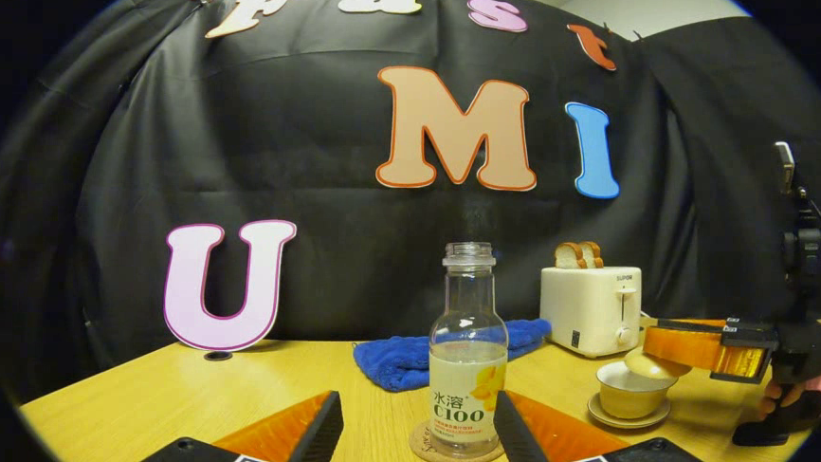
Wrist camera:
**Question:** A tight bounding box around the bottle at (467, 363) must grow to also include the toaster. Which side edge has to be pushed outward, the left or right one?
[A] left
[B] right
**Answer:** [B]

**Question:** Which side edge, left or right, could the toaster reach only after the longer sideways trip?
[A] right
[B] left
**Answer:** [B]

